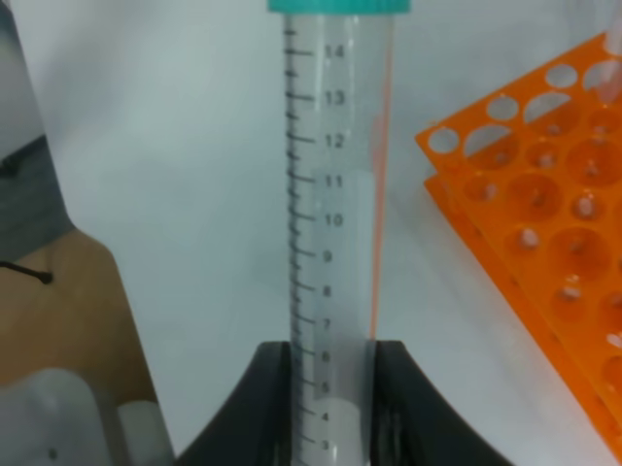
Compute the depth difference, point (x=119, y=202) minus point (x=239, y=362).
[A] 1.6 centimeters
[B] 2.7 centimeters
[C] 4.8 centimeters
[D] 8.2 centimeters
D
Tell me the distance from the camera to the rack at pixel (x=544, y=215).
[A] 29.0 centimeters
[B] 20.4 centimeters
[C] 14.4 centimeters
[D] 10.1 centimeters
A
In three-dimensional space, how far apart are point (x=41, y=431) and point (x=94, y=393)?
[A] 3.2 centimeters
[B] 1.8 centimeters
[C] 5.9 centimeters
C
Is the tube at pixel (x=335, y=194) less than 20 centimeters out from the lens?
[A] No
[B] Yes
B
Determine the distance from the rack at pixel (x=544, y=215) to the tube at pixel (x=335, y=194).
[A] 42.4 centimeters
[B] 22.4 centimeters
B
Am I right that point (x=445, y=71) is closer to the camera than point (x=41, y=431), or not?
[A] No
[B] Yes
B
